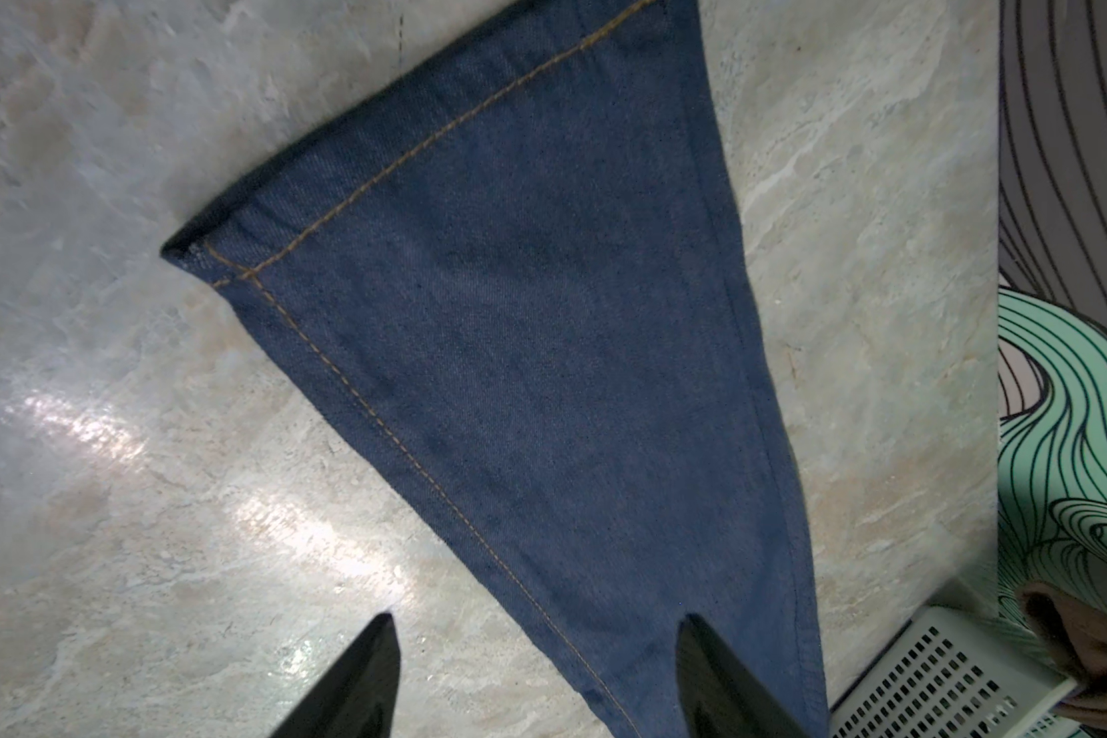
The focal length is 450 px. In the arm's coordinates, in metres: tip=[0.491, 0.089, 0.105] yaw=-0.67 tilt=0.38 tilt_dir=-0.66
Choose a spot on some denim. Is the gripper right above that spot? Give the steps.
Denim: pixel (530, 313)
Spot straight below the gripper: (451, 414)
Offset right in the image ≈ 0.032 m
Offset up in the image ≈ 0.033 m
Image right, in the arm's axes = (cos(yaw), sin(yaw)) = (cos(-0.67), sin(-0.67)) = (0.784, -0.621)
Image up, in the arm's axes = (-sin(yaw), cos(yaw)) = (0.621, 0.784)
Move = offset right × image right + offset up × image up = 0.032 × (0.784, -0.621) + 0.033 × (0.621, 0.784) = (0.046, 0.006) m
Target = tip + move = (0.491, 0.089) + (0.046, 0.006) = (0.537, 0.095) m
Distance to move = √(0.046² + 0.006²) = 0.046 m
Lined up (within 0.02 m)? 0.046 ≥ 0.02, so no
